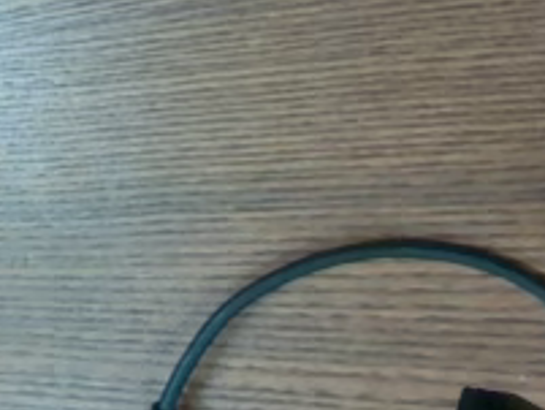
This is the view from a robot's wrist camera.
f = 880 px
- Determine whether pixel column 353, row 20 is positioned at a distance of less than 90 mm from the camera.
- no
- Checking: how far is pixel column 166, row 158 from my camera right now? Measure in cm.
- Depth: 22.1 cm.
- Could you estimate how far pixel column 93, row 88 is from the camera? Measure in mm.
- The depth is 221 mm.
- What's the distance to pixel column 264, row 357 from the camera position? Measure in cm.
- 22.6 cm or so.
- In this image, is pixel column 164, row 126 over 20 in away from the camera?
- no
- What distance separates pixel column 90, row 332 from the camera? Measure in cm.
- 23.5 cm from the camera.
